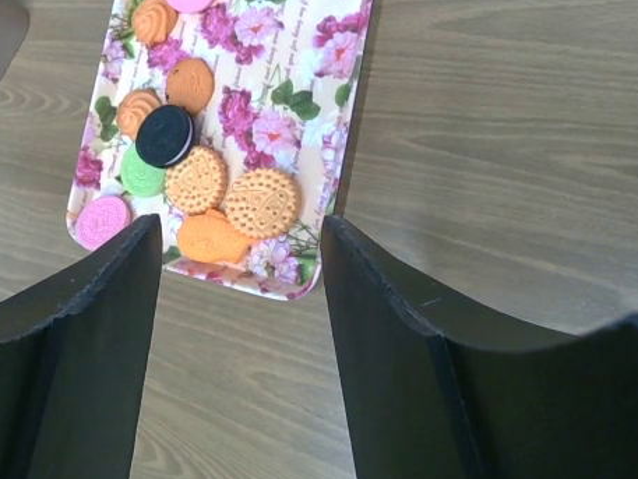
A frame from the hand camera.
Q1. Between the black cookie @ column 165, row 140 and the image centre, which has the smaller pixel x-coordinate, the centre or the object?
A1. The object.

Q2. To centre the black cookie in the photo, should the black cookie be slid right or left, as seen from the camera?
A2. Right.

